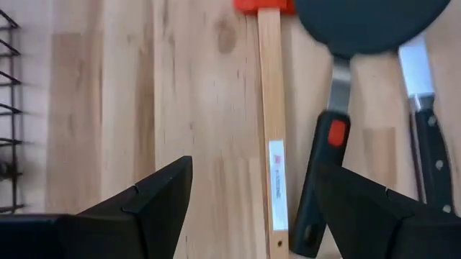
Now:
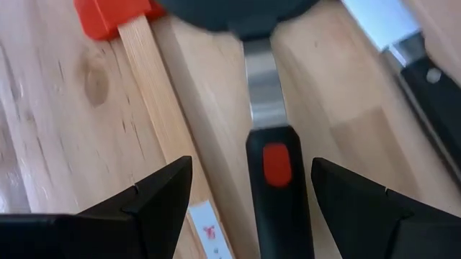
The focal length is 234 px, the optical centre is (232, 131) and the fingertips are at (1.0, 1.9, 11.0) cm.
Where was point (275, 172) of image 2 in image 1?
[334, 136]
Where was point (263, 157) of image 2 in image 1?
[331, 127]
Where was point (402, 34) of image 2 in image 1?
[423, 91]
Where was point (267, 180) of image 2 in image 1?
[329, 139]
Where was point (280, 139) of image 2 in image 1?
[343, 120]
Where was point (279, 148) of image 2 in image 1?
[341, 125]
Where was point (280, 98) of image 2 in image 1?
[347, 99]
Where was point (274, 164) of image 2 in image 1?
[336, 132]
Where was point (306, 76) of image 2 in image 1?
[362, 93]
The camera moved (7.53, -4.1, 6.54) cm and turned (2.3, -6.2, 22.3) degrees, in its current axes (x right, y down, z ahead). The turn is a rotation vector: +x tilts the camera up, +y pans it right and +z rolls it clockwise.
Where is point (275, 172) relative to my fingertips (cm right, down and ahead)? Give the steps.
Same point in image 1: (334, 136)
Lens distortion: small
With the camera's turn undone = (334, 136) rotated by (-2.3, 6.2, -22.3) degrees = (361, 99)
Parallax in x = 361 - 275 = 86 px
Pixels from centre = 361 - 232 = 129 px
Depth = (focal length * move right - pixels from centre * move ahead) / parallax = (234 * 7.53 - 129 * 6.54) / 86 = (1762.02 - 843.66) / 86 = 918.36 / 86 = 10.7 cm
Right of the camera = (x - centre x) * depth / focal length = (275 - 232) * 10.7 / 234 = 2.0 cm
Down from the camera = (y - centre y) * depth / focal length = (172 - 131) * 10.7 / 234 = 1.9 cm
From the fingertips = (right, down, depth) - fingertips = (2.0, 1.9, 10.7) - (1.0, 1.9, 11.0) = (1.0, 0.0, -0.3) cm
Is that point where the fingertips would close? yes
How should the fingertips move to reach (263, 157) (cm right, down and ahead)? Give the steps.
Same point in image 1: (331, 127)
Lens distortion: small
With the camera's turn undone = (331, 127) rotated by (-2.3, 6.2, -22.3) degrees = (354, 92)
Parallax in x = 354 - 263 = 91 px
Pixels from centre = 354 - 232 = 122 px
Depth = (focal length * move right - pixels from centre * move ahead) / parallax = (234 * 7.53 - 122 * 6.54) / 91 = (1762.02 - 797.88) / 91 = 964.14 / 91 = 10.6 cm
Right of the camera = (x - centre x) * depth / focal length = (263 - 232) * 10.6 / 234 = 1.4 cm
Down from the camera = (y - centre y) * depth / focal length = (157 - 131) * 10.6 / 234 = 1.2 cm
From the fingertips = (right, down, depth) - fingertips = (1.4, 1.2, 10.6) - (1.0, 1.9, 11.0) = (0.4, -0.7, -0.4) cm
Is that point where the fingertips would close? yes
